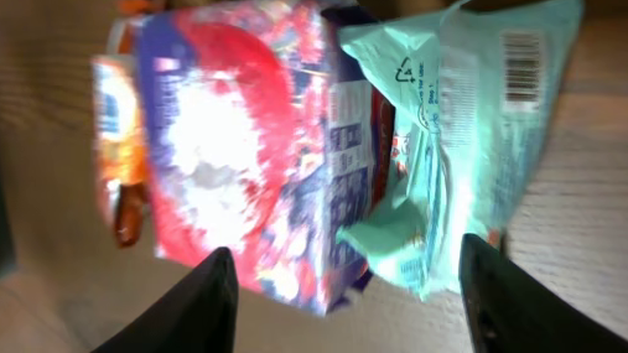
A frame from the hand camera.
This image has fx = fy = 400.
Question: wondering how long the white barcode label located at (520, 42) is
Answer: approximately 27 mm

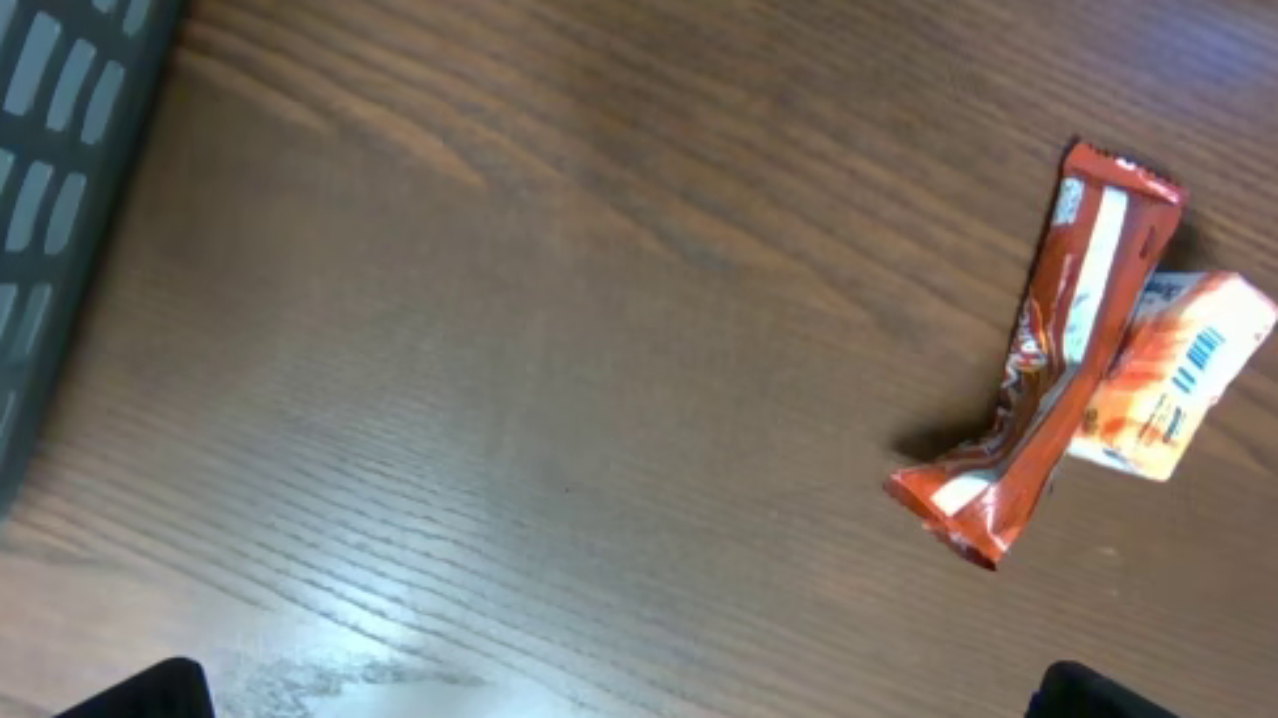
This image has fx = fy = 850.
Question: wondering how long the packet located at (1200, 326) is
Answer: approximately 77 mm

